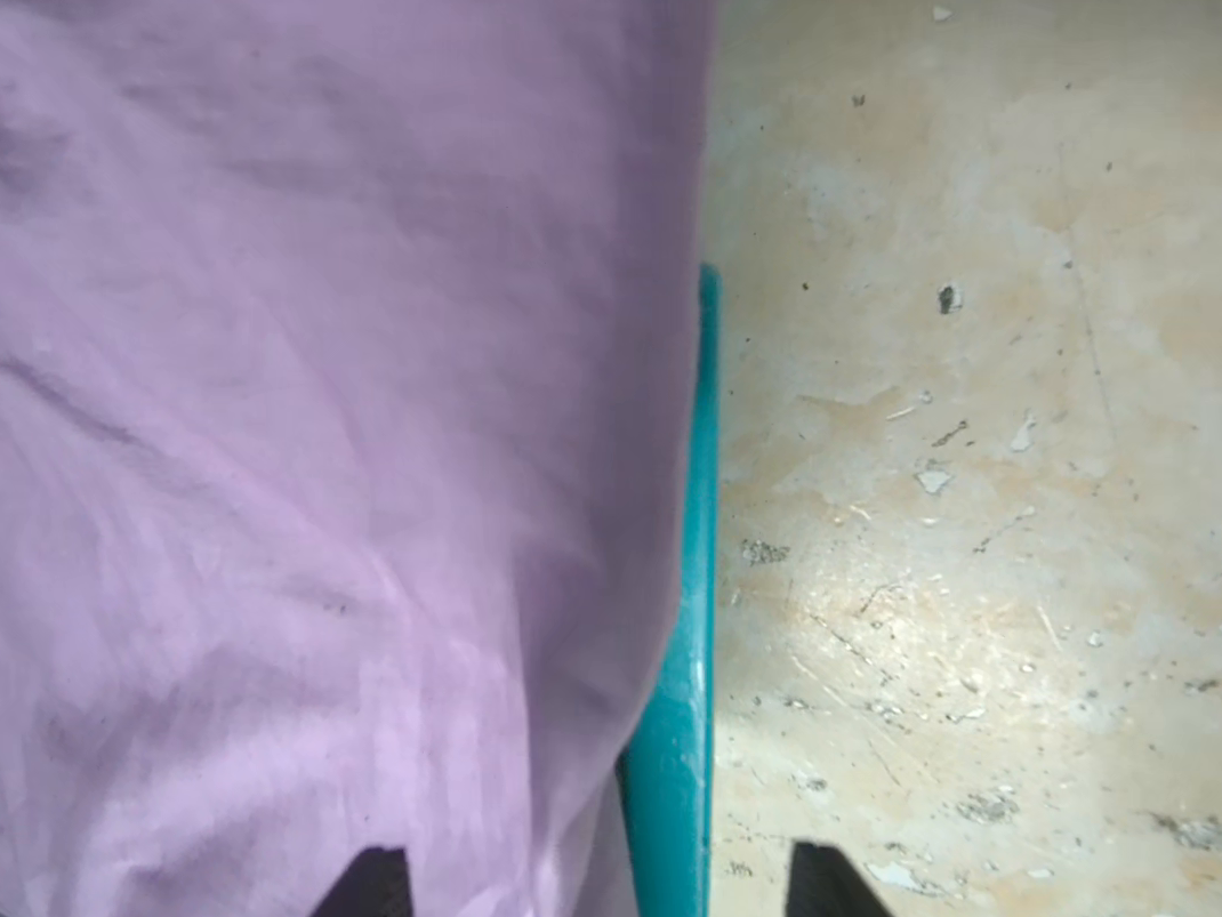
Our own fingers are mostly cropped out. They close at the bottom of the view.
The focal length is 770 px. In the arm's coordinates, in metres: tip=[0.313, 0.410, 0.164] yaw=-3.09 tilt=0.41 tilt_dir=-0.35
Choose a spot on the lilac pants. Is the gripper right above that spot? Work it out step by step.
Lilac pants: at (158, 319)
Spot straight below the gripper: (756, 488)
Error right in the image ≈ -0.074 m
Error up in the image ≈ 0.061 m
Image right, in the arm's axes = (cos(yaw), sin(yaw)) = (cos(-3.09), sin(-3.09)) = (-0.999, -0.052)
Image up, in the arm's axes = (-sin(yaw), cos(yaw)) = (0.052, -0.999)
Move = error right * image right + error up * image up = -0.074 * (-0.999, -0.052) + 0.061 * (0.052, -0.999) = (0.077, -0.057) m
New position = tip + move = (0.313, 0.410) + (0.077, -0.057) = (0.390, 0.353) m
Length of the move = sqrt(0.077^2 + (-0.057)^2) = 0.096 m
Lined up (within 0.02 m)? 0.096 >= 0.02, so no
